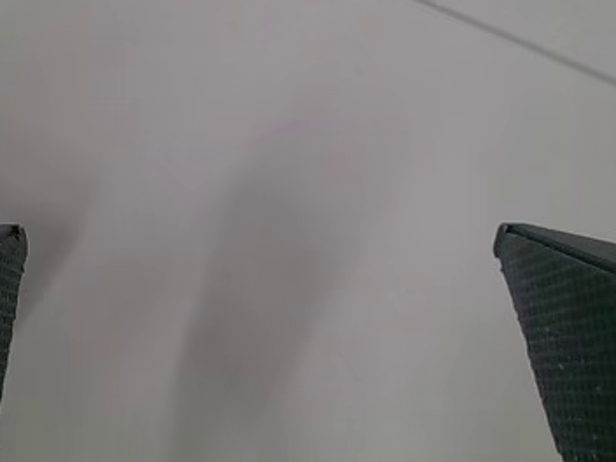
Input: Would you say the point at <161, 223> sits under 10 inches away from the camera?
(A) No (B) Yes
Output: (B)
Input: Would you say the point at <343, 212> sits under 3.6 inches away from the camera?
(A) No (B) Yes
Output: (A)
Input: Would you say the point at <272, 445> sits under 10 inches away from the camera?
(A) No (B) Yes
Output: (B)
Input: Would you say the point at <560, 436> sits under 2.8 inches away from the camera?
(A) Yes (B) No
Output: (B)
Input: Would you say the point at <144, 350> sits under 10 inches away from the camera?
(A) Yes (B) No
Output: (A)
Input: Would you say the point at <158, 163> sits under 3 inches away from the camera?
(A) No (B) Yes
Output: (A)
